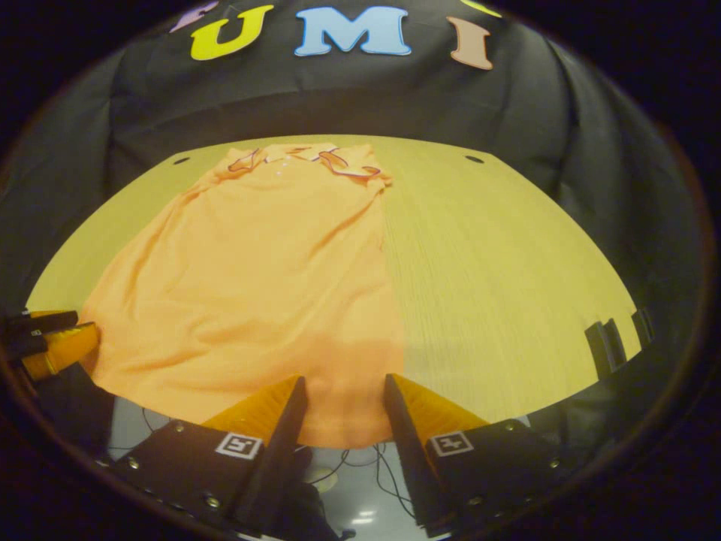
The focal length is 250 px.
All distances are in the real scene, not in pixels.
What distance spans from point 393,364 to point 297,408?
0.244 feet

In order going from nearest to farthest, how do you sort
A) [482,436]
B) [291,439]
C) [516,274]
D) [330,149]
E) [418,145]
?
[482,436] < [291,439] < [516,274] < [330,149] < [418,145]

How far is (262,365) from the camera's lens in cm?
14.3

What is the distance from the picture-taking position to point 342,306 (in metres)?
0.184

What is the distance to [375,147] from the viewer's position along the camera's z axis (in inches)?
20.33

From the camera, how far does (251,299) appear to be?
0.182m

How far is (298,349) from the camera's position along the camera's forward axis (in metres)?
0.155

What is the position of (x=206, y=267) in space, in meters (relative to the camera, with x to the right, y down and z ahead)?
(-0.151, -0.005, 0.202)

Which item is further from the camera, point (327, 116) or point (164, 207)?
point (327, 116)

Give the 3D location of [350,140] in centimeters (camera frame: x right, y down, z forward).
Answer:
(-2.1, -40.1, 56.6)

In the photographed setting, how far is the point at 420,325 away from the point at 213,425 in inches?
6.17

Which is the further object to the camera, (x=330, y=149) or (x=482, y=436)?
(x=330, y=149)

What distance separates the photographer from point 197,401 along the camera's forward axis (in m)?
0.114

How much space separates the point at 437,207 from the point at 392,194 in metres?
0.067

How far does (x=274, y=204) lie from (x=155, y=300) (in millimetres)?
196

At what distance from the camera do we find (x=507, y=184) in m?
0.424

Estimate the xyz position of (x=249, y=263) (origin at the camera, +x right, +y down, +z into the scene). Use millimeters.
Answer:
(-104, -8, 210)

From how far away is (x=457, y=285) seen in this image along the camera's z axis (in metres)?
0.210

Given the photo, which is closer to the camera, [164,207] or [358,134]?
[164,207]

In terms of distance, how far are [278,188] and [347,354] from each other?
286 mm

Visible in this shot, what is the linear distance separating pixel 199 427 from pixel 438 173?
49.6 cm

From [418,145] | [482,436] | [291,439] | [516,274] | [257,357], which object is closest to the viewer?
[482,436]

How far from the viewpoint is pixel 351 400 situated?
13.3 cm
